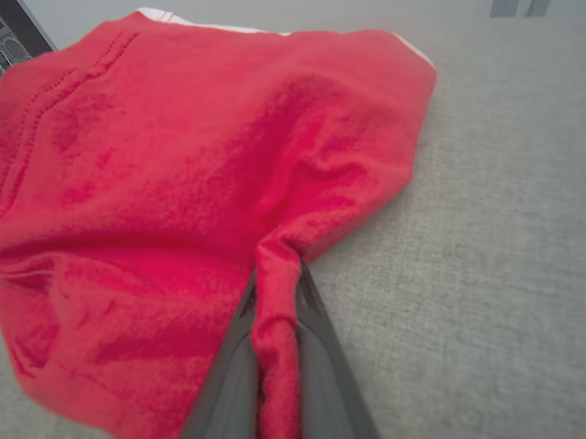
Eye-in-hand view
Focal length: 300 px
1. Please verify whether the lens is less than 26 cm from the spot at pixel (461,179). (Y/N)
Y
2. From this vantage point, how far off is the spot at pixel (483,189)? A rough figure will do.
11 cm
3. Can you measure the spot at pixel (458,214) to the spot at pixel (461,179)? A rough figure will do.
2 cm
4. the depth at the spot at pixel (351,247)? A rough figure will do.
10 cm
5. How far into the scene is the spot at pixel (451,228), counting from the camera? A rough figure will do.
10 cm
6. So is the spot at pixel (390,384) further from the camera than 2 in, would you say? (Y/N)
Y
